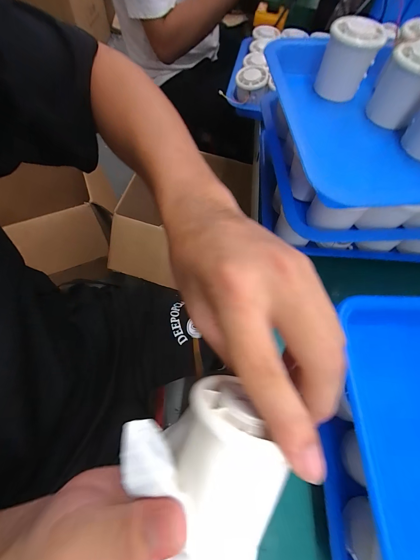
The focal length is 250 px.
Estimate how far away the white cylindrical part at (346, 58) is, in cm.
29.3
